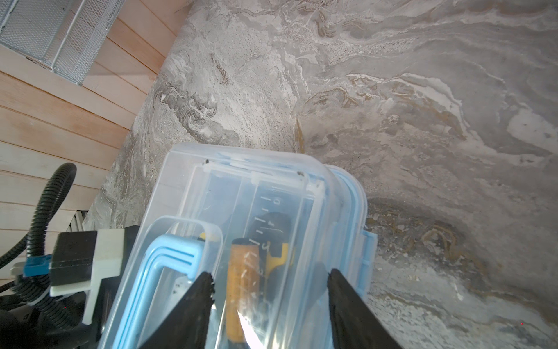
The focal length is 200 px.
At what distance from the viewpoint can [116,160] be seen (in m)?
0.538

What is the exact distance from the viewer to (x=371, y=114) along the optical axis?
0.206m

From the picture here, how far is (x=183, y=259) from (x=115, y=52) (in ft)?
2.109

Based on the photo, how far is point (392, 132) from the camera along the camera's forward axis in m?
0.191

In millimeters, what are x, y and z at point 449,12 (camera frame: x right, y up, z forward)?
(183, 147, 193)

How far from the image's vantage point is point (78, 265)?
0.501 feet

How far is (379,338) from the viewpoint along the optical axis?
58 millimetres

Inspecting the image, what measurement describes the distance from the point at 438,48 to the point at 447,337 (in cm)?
23.1

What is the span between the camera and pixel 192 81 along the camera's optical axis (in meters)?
0.432

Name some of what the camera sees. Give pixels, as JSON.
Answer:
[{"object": "moulded tick scale", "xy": [265, 223]}]

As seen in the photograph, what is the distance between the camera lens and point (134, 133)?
521 millimetres

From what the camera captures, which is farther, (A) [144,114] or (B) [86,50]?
(A) [144,114]

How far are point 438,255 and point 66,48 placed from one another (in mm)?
644

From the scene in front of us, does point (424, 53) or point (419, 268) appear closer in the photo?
point (419, 268)

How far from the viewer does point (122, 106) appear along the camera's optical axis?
0.588 meters

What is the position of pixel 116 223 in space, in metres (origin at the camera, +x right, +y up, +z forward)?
(-0.335, -0.110, 0.440)

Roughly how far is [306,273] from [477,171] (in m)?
0.160

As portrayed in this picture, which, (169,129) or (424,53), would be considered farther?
(169,129)
